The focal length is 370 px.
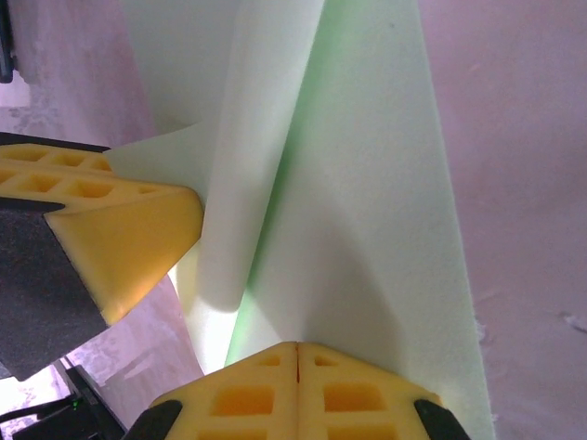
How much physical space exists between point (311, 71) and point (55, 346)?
97mm

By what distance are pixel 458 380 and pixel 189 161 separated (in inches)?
3.43

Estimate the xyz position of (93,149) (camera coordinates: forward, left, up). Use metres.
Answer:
(0.122, 0.067, 0.023)

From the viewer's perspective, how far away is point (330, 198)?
7.6cm

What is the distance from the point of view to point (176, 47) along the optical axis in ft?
0.356

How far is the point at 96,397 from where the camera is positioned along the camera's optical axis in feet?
1.163

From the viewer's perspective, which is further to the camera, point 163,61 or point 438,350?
point 163,61

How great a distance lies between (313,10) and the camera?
0.067m

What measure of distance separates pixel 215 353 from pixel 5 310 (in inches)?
2.42

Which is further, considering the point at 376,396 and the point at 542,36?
the point at 376,396

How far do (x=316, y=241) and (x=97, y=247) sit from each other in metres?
0.054

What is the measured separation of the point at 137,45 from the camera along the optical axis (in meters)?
0.126

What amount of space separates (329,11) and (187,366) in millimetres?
147

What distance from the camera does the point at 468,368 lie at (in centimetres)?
6.2

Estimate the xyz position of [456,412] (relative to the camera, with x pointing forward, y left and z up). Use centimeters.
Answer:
(6.5, -3.0, -3.5)

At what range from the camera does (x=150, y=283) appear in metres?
0.103

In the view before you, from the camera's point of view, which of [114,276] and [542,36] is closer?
[542,36]

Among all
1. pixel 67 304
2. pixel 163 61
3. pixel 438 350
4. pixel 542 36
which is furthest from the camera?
pixel 163 61

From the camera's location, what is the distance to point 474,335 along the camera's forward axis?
0.060 meters

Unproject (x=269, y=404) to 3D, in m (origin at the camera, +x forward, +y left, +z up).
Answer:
(0.069, 0.005, -0.035)

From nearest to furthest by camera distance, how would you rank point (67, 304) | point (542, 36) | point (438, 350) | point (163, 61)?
1. point (542, 36)
2. point (438, 350)
3. point (67, 304)
4. point (163, 61)

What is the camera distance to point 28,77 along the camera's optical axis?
272 millimetres

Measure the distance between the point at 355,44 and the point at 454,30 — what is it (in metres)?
0.018
